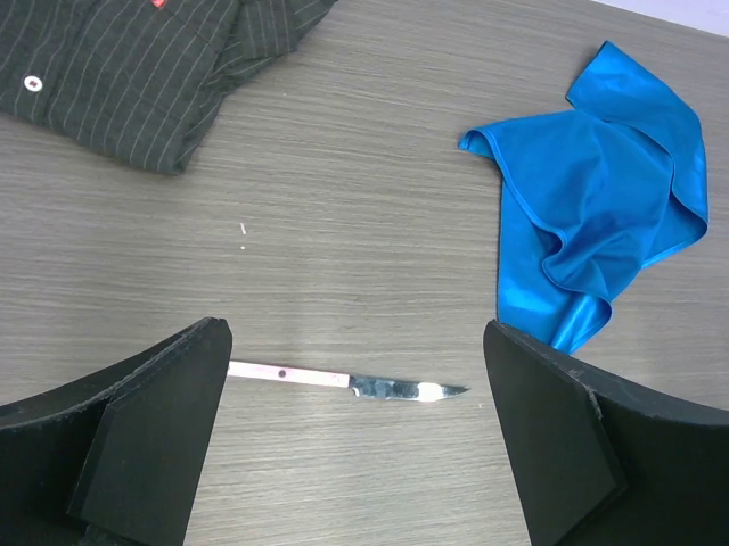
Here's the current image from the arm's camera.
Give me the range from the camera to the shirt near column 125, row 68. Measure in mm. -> 352
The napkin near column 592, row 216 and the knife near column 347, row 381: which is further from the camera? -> napkin
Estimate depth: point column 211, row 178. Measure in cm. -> 40.0
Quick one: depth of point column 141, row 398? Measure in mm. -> 90
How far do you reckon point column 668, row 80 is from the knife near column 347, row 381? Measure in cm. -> 60.7
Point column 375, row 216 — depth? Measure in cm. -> 43.8
